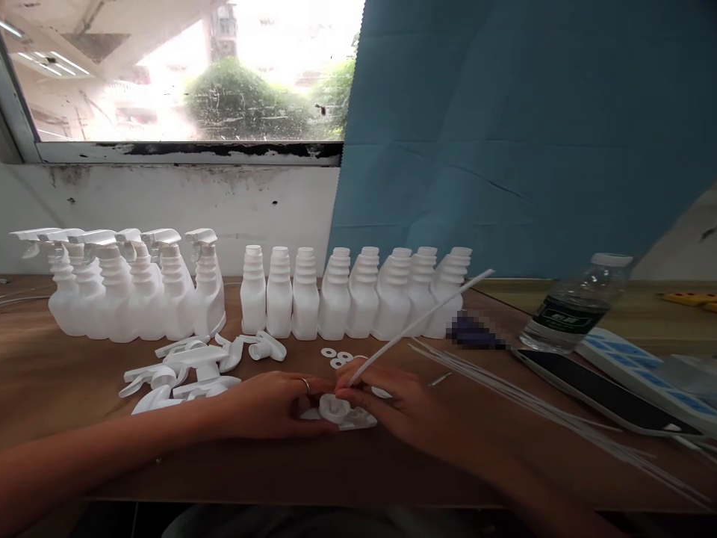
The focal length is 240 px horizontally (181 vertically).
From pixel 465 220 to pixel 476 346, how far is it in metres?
0.46

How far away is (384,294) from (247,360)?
0.28 meters

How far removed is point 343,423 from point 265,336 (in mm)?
196

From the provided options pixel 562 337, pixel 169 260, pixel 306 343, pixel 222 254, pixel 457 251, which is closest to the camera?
pixel 169 260

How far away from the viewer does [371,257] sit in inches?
17.18

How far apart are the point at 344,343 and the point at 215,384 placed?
0.24m

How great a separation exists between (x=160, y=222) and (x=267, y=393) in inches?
25.96

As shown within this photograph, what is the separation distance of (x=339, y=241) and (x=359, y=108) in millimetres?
411

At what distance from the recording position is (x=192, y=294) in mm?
338

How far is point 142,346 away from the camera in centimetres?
31.5

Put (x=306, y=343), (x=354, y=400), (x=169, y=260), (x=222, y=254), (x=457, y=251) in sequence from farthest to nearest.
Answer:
(x=222, y=254), (x=457, y=251), (x=306, y=343), (x=169, y=260), (x=354, y=400)

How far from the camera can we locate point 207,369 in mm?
281

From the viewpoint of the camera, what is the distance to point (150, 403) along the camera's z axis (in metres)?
0.21

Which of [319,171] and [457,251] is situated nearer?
[457,251]

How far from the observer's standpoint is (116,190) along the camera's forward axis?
0.46m

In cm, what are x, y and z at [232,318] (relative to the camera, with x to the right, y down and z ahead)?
(-25.6, 14.2, 45.1)

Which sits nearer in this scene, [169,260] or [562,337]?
[169,260]

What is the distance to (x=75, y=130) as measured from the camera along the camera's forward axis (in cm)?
130.7

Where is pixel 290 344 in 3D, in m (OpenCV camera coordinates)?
(-0.116, 0.181, 0.413)

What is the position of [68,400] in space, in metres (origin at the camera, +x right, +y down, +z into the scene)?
(-0.349, 0.224, 0.187)

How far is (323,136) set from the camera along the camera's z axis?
62.9 centimetres

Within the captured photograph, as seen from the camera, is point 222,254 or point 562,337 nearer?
point 562,337

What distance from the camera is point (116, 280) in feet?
0.91
